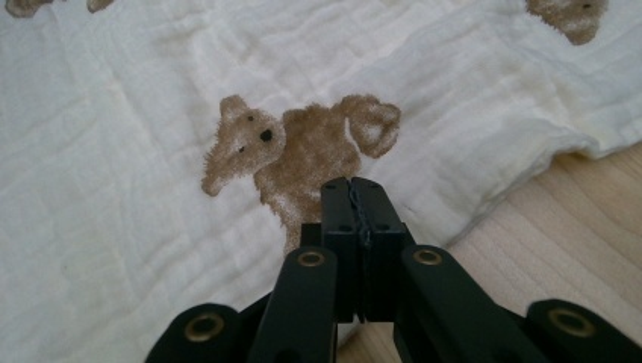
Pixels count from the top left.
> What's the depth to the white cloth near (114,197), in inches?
4.7
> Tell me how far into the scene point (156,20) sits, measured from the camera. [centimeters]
14.9
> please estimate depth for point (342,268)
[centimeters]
7.5
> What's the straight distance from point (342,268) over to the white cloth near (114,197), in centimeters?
9.4
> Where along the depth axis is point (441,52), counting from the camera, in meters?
0.133
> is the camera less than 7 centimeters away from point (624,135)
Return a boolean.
false
